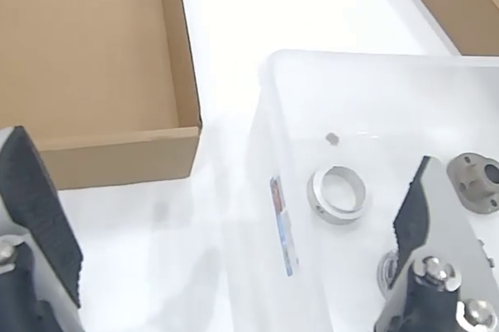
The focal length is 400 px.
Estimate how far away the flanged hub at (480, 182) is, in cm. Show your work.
Actual size ≈ 5.4 cm
Endpoints: (466, 153), (495, 211)
Apparent size = √((495 − 466)² + (211 − 153)²) = 65 px
Depth = focal length × actual size ÷ apparent size = 400 × 5.4 ÷ 65 = 33.2 cm
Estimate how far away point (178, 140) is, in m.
0.246
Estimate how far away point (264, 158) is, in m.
0.283
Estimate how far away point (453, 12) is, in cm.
41.5
